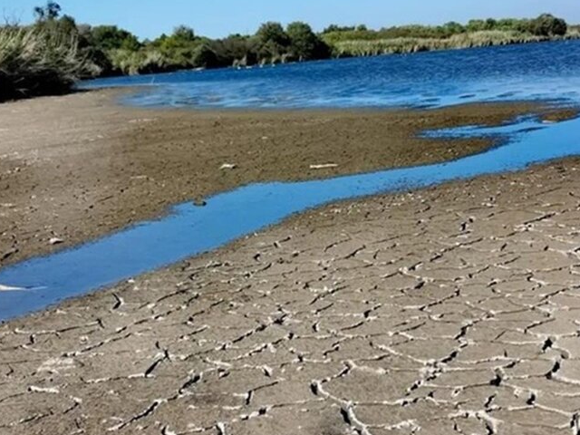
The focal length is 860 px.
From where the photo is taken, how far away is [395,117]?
50.8 ft

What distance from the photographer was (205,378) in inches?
145

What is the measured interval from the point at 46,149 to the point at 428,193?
6765 mm

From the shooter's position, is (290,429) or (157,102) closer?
(290,429)

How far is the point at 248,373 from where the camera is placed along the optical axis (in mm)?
3713

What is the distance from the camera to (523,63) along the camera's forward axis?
36542 mm

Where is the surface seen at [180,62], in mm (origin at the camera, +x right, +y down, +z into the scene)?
(-8460, -11976, 66008)

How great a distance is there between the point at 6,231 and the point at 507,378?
4.78m

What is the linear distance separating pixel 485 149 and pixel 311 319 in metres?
6.79

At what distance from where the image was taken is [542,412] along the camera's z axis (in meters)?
3.16

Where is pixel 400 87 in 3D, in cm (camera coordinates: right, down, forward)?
(327, -386, 2537)

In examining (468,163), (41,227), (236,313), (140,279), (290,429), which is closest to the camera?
(290,429)

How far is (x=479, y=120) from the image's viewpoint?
14.2 m

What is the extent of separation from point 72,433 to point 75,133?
12215mm

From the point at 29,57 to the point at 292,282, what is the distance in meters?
23.8

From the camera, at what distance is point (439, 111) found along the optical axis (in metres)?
16.2

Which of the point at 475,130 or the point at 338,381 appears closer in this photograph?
the point at 338,381

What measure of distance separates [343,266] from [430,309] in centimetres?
106

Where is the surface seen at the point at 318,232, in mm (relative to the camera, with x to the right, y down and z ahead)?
(212, 110, 6406)

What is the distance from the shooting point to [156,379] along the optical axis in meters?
3.71

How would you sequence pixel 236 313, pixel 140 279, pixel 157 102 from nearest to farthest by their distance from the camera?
pixel 236 313
pixel 140 279
pixel 157 102

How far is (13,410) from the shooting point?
3479 mm

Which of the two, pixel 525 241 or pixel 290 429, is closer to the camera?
pixel 290 429
